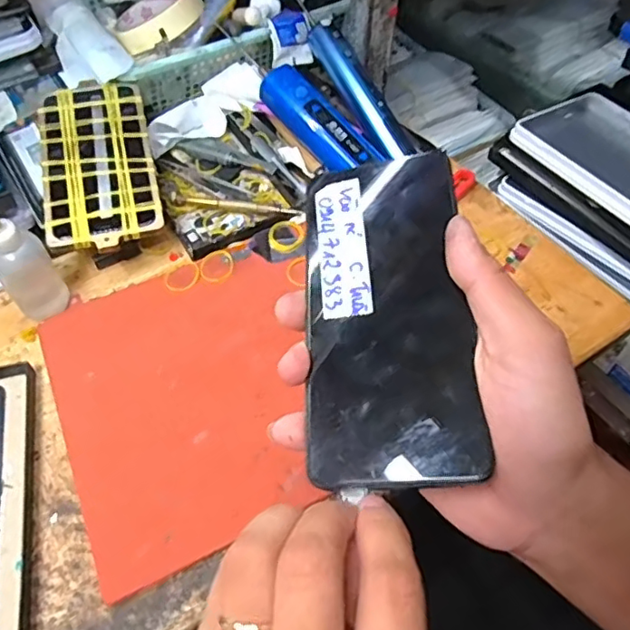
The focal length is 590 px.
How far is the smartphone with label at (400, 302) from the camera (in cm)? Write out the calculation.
Edge pixels: (356, 168), (402, 490)
Actual size parallel to the image plane ≈ 15.0 cm
Apparent size = √((402 − 356)² + (490 − 168)²) = 325 px
Depth = focal length × actual size / apparent size = 590 × 15.0 / 325 = 27.2 cm
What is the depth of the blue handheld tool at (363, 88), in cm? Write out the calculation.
Edge pixels: (314, 24), (401, 157)
Actual size parallel to the image plane ≈ 14.1 cm
Apparent size = √((401 − 314)² + (157 − 24)²) = 159 px
Depth = focal length × actual size / apparent size = 590 × 14.1 / 159 = 52.3 cm
